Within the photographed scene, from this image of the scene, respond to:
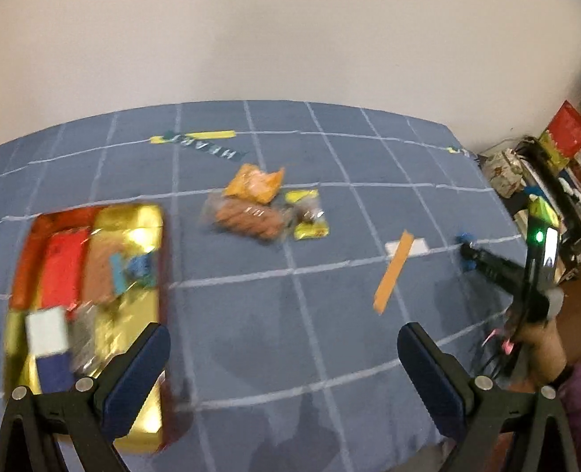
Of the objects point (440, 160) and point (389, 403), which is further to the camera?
point (440, 160)

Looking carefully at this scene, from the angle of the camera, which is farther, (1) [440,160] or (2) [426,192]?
(1) [440,160]

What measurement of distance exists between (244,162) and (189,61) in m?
0.228

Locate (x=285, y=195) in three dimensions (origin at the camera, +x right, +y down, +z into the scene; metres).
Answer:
(-0.007, -0.054, 0.362)

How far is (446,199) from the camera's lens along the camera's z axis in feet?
1.439

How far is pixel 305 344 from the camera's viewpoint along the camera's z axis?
0.844 ft

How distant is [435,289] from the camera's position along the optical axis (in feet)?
1.066

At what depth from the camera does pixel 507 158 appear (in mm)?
591

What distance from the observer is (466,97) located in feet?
1.817

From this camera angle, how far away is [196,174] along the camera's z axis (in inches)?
13.97

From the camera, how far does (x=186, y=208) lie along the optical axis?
0.320 metres

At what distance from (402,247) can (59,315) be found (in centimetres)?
41.9

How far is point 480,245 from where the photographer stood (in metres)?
0.394

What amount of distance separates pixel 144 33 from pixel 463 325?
0.656m

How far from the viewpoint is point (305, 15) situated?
0.358 m

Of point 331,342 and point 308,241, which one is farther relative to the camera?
point 308,241

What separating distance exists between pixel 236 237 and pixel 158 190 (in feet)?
0.425

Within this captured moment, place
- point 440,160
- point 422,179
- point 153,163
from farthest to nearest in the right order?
point 440,160
point 422,179
point 153,163

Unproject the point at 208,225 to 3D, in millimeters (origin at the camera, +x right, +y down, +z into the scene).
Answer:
(-97, -13, 313)

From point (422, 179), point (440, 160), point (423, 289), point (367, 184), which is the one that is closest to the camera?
point (423, 289)

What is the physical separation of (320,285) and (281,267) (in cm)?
4.8

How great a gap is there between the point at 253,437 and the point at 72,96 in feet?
1.981

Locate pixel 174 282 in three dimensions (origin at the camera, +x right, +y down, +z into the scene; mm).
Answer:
(-121, 48, 266)
